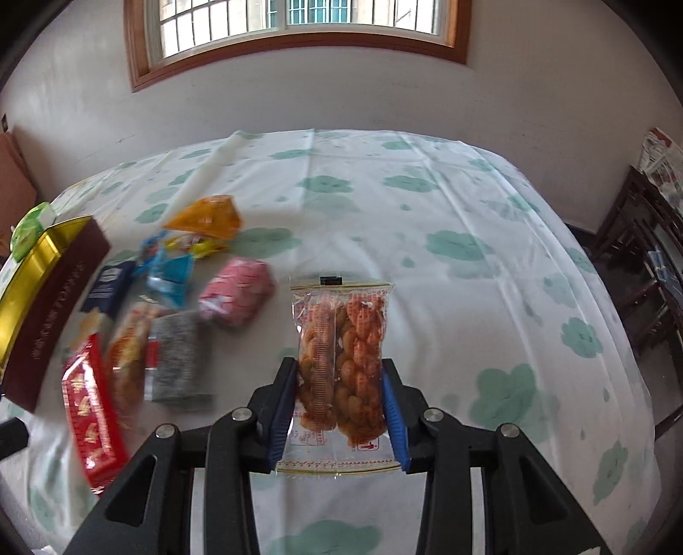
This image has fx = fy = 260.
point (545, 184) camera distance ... 102.1 cm
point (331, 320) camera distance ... 12.0 cm
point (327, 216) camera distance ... 25.0 cm
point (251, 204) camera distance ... 26.6 cm
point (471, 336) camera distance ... 16.8 cm
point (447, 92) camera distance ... 78.7 cm
